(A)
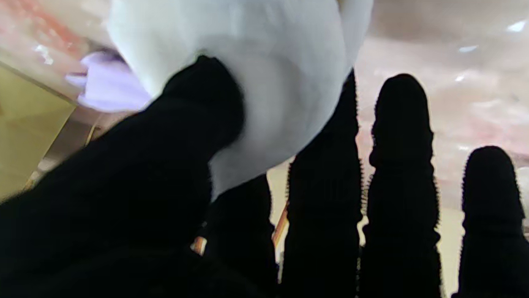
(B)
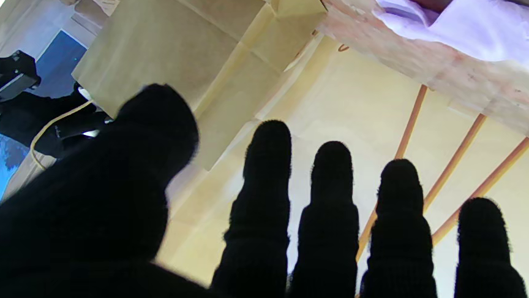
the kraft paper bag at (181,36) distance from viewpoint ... 0.42 m
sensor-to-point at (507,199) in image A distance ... 0.11 m
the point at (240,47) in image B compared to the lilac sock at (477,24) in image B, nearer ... the lilac sock at (477,24) in image B
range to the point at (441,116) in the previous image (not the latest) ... 0.18 m
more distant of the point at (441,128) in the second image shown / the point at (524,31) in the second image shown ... the point at (441,128) in the second image shown
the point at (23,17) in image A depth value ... 0.26 m
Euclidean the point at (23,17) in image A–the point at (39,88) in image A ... 0.24 m
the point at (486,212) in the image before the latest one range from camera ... 0.11 m
